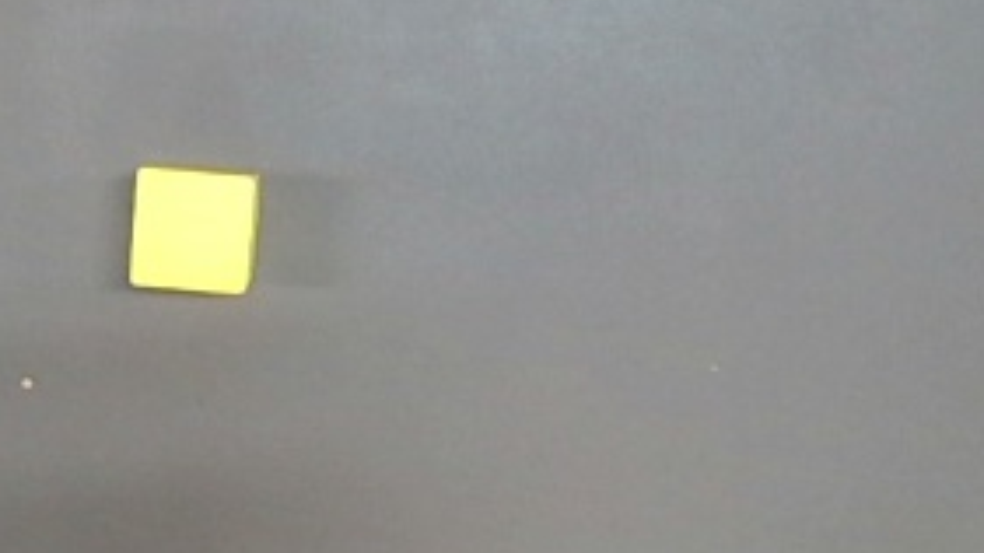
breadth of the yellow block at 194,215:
0.048m
